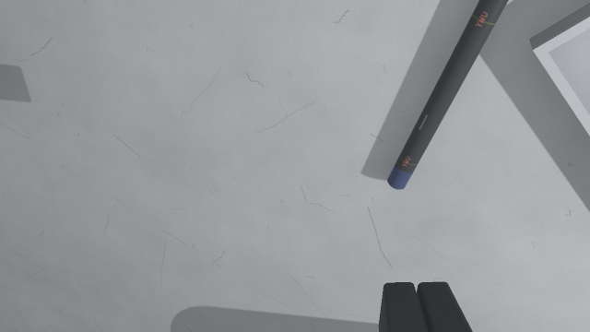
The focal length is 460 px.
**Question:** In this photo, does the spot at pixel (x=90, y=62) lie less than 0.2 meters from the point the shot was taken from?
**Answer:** No.

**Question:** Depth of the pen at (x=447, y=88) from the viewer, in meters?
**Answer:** 0.188 meters from the camera.

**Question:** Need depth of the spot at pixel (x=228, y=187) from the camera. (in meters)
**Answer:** It's roughly 0.269 meters from the lens.

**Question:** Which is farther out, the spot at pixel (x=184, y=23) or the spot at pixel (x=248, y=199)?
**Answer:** the spot at pixel (x=248, y=199)

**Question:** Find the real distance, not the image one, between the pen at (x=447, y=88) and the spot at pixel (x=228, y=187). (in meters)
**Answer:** 0.138 meters

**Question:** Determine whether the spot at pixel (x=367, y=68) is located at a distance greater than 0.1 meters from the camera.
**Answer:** Yes.

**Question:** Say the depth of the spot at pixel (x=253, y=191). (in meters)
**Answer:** The camera is 0.265 meters from the spot at pixel (x=253, y=191).

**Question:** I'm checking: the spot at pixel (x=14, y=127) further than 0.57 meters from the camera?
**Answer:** No.

